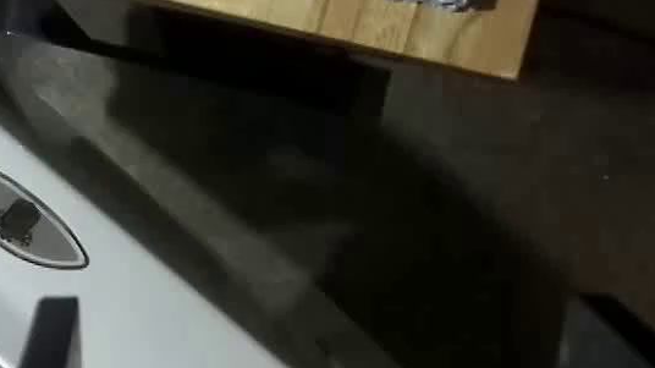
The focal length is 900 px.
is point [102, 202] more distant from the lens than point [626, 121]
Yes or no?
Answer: No.
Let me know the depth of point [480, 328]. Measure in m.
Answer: 1.48 metres.
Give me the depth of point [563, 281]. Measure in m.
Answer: 1.49 metres.
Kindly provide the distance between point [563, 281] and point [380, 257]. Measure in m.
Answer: 0.29 metres.
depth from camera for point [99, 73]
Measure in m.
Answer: 1.36 metres.
